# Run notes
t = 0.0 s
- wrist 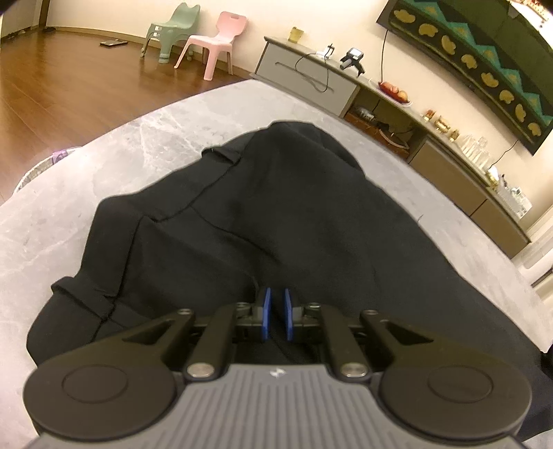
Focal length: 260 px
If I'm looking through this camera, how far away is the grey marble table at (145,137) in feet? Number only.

0.9

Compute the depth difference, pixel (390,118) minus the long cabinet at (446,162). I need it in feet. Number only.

0.7

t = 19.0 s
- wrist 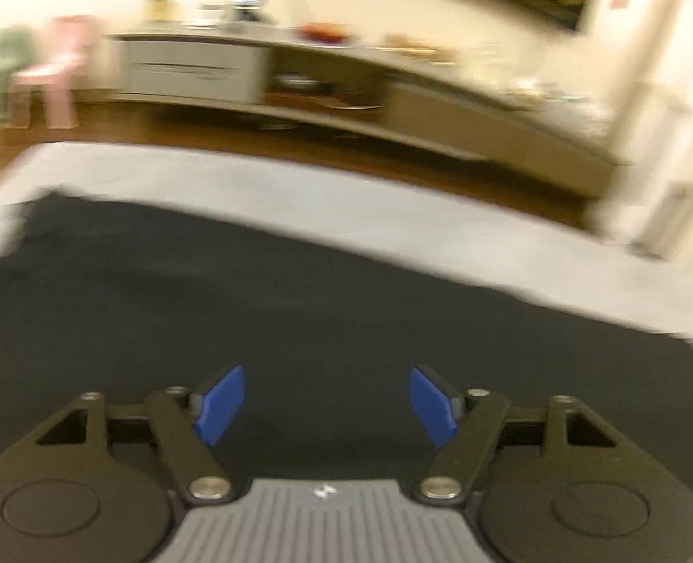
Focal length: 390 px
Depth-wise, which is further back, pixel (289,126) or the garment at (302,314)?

pixel (289,126)

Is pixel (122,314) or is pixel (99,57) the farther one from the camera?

pixel (99,57)

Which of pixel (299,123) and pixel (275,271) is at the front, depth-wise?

pixel (275,271)

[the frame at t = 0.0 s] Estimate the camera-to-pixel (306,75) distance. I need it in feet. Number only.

4.3

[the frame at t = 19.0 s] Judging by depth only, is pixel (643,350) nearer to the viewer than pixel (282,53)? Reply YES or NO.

YES

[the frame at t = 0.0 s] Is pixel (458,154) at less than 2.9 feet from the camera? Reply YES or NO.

NO

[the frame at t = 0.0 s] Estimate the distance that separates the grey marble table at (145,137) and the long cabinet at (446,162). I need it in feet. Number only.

5.1

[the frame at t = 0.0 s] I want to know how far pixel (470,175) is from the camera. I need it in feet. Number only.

4.1

